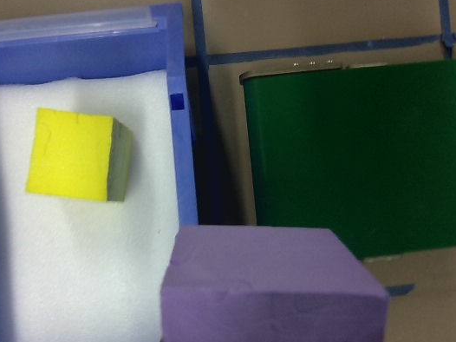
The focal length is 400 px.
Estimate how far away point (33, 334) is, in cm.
34.4
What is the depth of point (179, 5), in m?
0.335
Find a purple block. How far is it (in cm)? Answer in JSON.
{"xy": [274, 312], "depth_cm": 10.1}
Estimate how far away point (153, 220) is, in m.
0.353
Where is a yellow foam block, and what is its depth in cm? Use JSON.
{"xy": [81, 151], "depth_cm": 29.2}
